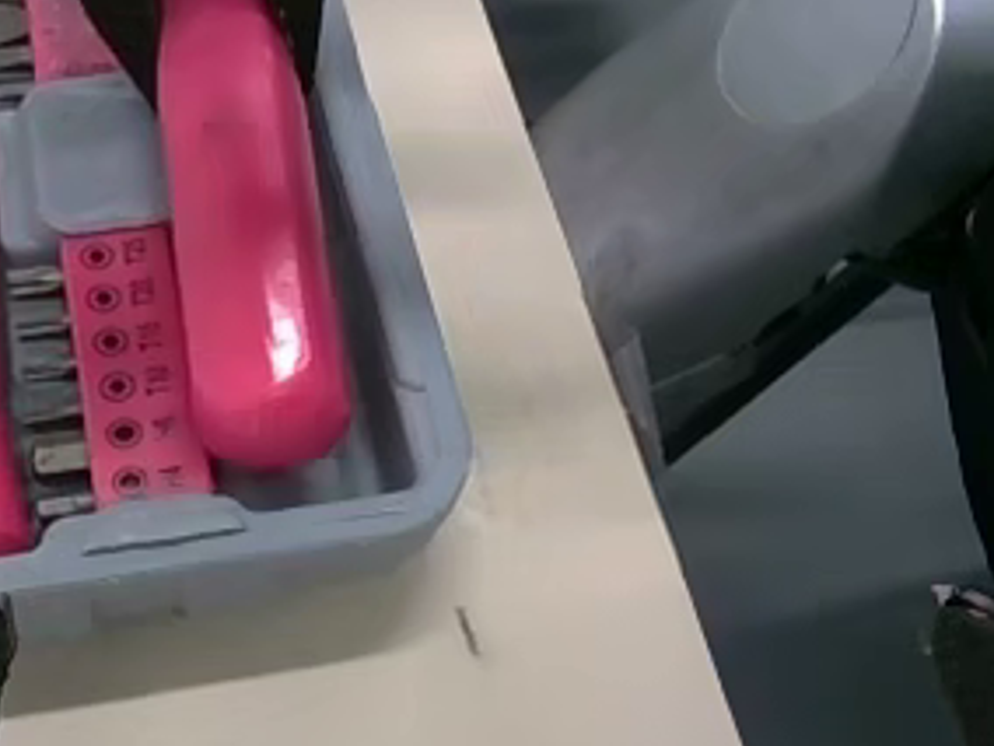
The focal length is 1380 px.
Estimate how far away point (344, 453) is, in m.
0.202
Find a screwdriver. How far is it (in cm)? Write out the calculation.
Position in the image: (257, 302)
Edges: (159, 79), (292, 64)
Size in pixels = sqrt((292 - 159)^2 + (79 - 64)^2) = 134 px
True size: about 1.9 cm
Depth = focal length * true size / size in pixels = 1380 * 1.9 / 134 = 19.6 cm
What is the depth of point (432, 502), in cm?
18.3
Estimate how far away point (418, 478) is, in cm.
18.6
